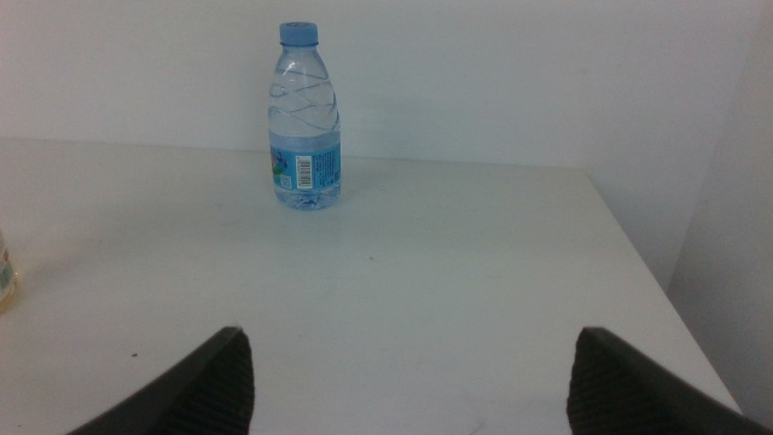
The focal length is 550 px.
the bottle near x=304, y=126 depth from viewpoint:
48.5 cm.
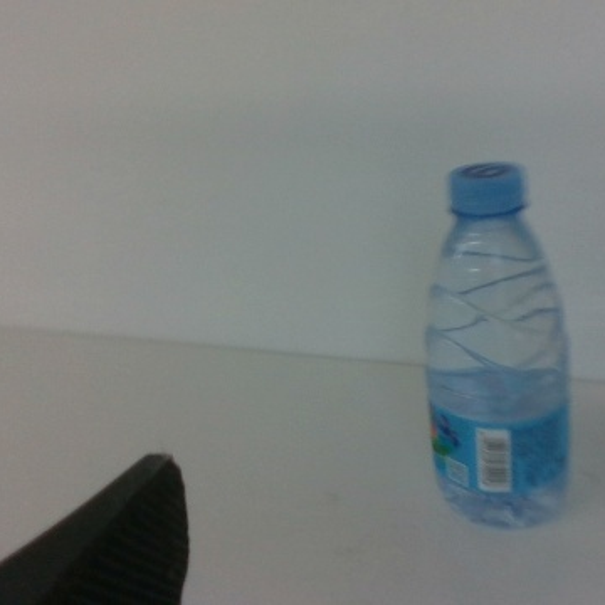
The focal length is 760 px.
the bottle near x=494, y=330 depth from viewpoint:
31.9 cm.
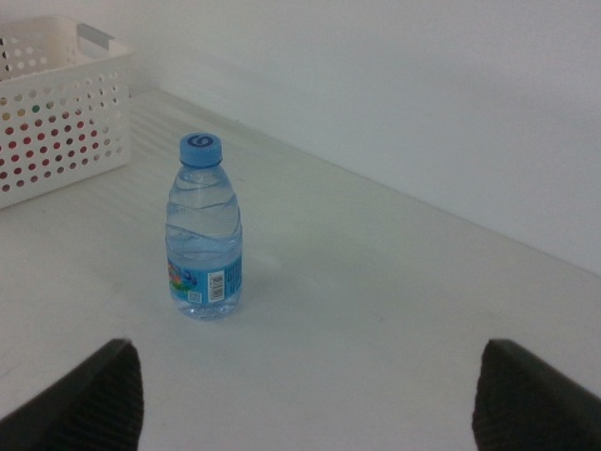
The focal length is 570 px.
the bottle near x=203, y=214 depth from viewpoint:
44.0 cm.
